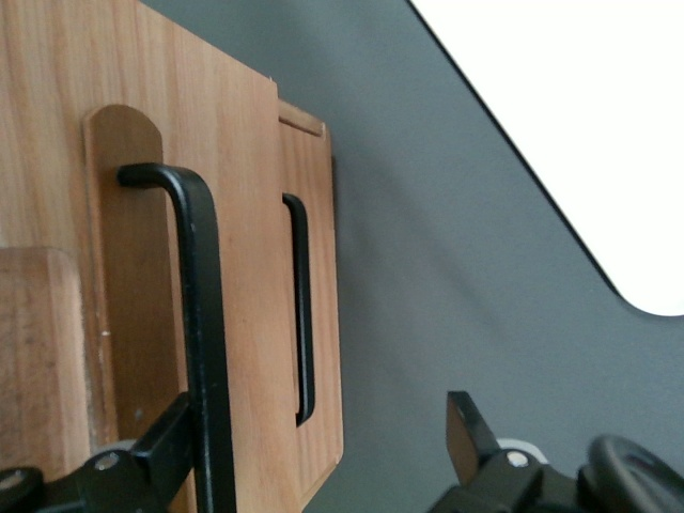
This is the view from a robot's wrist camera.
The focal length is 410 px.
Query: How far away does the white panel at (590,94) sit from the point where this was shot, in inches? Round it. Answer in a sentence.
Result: The camera sees the white panel at (590,94) at a depth of 12 inches.
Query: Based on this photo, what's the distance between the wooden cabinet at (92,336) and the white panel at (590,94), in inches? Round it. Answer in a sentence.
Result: The direct distance between the wooden cabinet at (92,336) and the white panel at (590,94) works out to 14 inches.
